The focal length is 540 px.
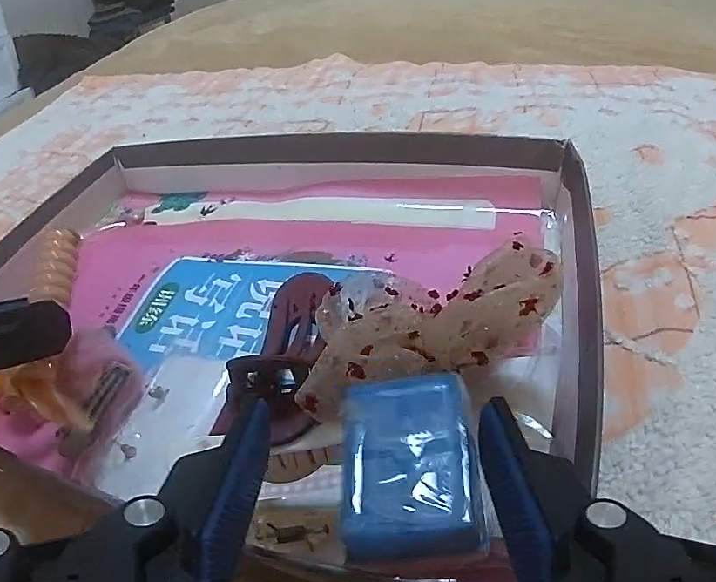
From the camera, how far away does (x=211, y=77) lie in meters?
0.578

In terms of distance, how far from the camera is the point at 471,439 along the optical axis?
0.373ft

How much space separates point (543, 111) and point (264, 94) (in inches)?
10.30

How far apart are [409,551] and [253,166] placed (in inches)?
10.25

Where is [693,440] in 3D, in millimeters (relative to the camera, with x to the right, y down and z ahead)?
(111, 50, 147)

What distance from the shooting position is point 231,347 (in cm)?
21.8

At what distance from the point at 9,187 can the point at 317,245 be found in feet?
1.135

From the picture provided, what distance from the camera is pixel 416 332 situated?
148 millimetres

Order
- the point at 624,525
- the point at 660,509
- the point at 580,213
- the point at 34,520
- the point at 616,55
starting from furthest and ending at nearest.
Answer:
the point at 616,55, the point at 580,213, the point at 34,520, the point at 660,509, the point at 624,525

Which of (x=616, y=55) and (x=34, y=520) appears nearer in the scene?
(x=34, y=520)

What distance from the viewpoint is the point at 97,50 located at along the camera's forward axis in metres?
1.488

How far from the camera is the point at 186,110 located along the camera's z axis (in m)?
0.480

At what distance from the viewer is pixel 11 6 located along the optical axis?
5.046ft

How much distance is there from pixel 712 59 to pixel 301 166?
54.6cm

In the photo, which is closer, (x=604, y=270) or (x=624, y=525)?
(x=624, y=525)

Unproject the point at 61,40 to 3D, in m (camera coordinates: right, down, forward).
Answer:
(-0.985, -0.815, 1.427)

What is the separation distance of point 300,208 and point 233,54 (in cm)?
48.9

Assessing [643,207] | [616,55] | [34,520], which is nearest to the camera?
[34,520]

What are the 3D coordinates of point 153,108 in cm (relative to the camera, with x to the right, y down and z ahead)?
(-21.7, -19.1, 51.5)

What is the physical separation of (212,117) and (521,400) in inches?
15.50

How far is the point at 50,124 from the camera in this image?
1.823ft

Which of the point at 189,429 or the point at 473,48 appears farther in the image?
the point at 473,48

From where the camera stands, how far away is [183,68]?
2.153ft
